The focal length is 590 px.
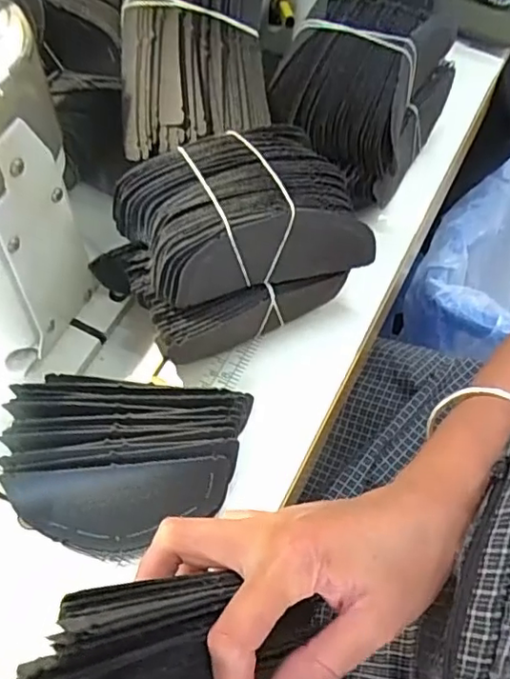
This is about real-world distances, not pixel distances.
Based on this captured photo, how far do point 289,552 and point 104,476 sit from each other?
0.135m

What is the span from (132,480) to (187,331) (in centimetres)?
8.8

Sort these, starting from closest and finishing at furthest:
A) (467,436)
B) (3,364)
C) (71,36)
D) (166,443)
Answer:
1. (467,436)
2. (166,443)
3. (3,364)
4. (71,36)

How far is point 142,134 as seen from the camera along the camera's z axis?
37.6cm

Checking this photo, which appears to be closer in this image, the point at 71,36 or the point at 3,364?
the point at 3,364

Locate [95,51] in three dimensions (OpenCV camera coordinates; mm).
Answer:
(-100, -178, 412)

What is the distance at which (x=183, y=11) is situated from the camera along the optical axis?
377 millimetres

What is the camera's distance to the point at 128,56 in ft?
1.255

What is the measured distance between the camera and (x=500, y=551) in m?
0.204

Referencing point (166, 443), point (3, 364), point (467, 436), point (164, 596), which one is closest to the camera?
point (164, 596)

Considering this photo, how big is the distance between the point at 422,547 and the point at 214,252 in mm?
178

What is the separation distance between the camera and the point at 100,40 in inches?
15.93

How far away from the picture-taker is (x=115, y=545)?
1.051 ft

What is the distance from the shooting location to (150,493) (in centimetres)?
32.2

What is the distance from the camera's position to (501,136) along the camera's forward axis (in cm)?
59.4

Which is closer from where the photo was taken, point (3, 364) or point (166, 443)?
point (166, 443)

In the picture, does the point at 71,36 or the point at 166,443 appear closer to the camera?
the point at 166,443

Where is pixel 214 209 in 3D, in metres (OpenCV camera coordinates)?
(-0.020, -0.063, 0.319)

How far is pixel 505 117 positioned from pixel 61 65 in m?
0.392

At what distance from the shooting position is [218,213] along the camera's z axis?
31.8 cm

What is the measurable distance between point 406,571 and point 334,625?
3.8cm

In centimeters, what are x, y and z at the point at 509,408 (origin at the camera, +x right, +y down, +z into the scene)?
(13.4, 3.8, 30.1)

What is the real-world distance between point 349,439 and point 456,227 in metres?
0.280
